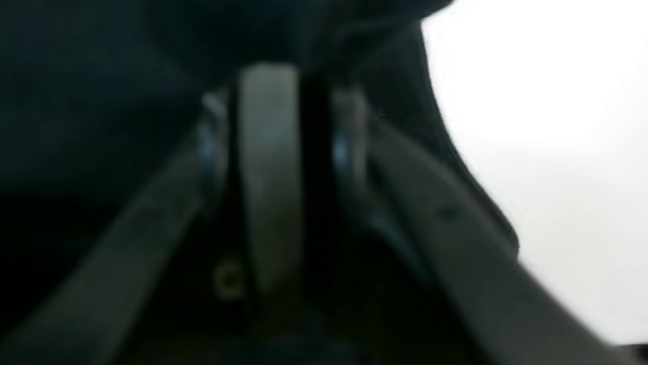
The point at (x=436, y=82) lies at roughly 21.2 centimetres from the camera.
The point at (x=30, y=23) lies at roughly 15.6 centimetres from the camera.
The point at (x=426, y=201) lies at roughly 8.5 centimetres from the camera.
